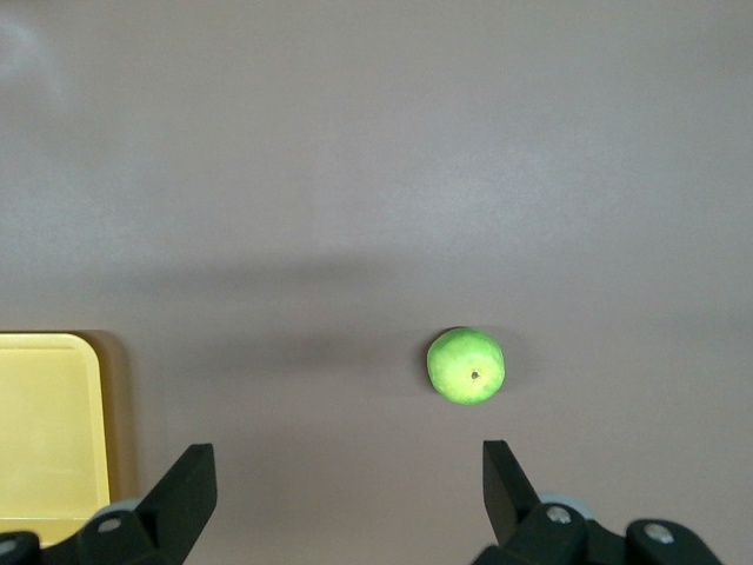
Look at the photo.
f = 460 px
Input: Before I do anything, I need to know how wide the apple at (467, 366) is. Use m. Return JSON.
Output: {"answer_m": 0.078}
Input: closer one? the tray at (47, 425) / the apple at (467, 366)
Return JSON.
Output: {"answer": "apple"}
